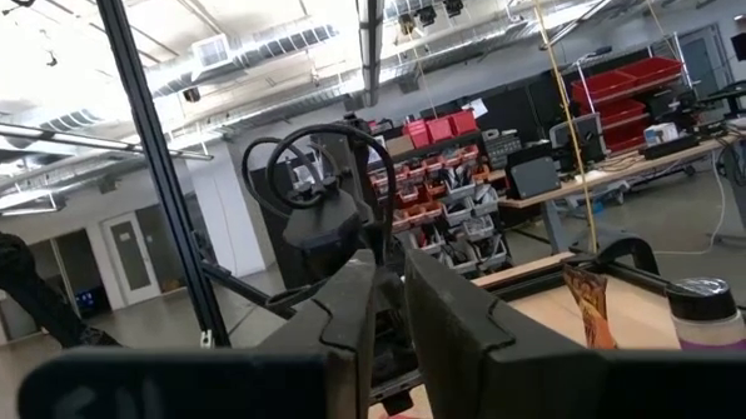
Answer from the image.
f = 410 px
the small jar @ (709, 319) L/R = right
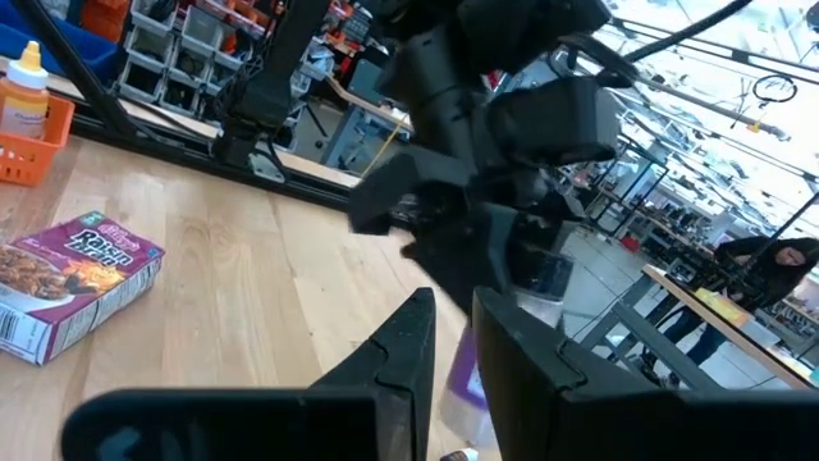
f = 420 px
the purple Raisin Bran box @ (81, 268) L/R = left
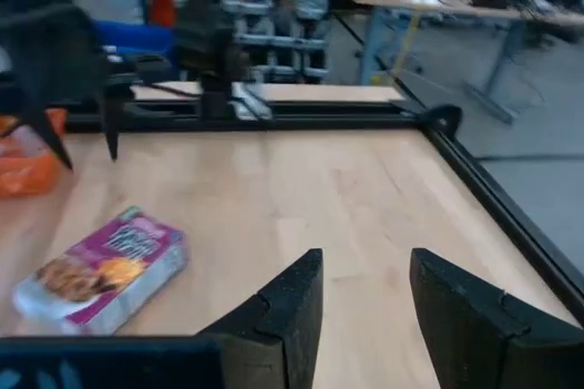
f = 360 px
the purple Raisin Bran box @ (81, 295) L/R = left
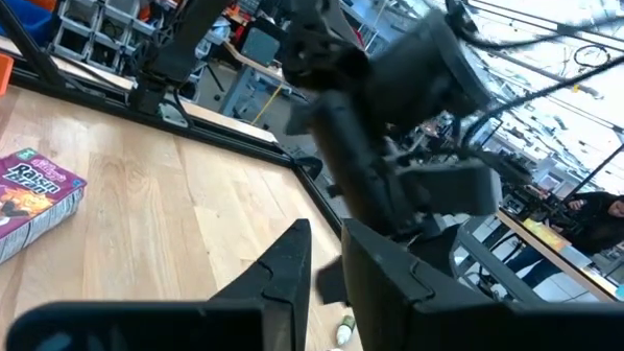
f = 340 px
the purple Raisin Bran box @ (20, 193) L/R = left
